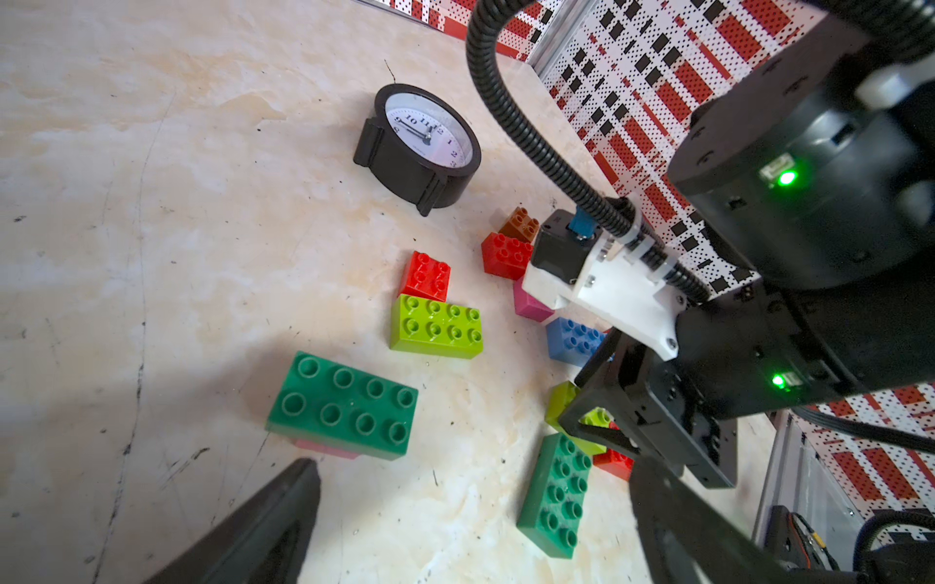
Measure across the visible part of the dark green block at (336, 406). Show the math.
True size ≈ 6.1 cm
Edges: (281, 390), (410, 428)
Size in pixels = √((410 - 281)² + (428 - 390)²) = 134 px
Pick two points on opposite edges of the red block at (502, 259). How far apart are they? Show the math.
True size ≈ 3.6 cm
Edges: (497, 275), (510, 238)
Size in pixels = √((510 - 497)² + (275 - 238)²) = 39 px
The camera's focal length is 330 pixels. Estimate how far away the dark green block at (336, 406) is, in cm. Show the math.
Distance = focal length × true size / size in pixels = 330 × 6.1 / 134 = 15.0 cm
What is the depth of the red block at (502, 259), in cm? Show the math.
Distance = focal length × true size / size in pixels = 330 × 3.6 / 39 = 30.5 cm
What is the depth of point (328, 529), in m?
0.162
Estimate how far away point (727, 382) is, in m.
0.157
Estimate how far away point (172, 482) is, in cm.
14.2
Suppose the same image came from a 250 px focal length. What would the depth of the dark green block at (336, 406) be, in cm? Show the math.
Distance = focal length × true size / size in pixels = 250 × 6.1 / 134 = 11.4 cm
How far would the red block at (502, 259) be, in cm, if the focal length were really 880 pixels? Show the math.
Distance = focal length × true size / size in pixels = 880 × 3.6 / 39 = 81.2 cm
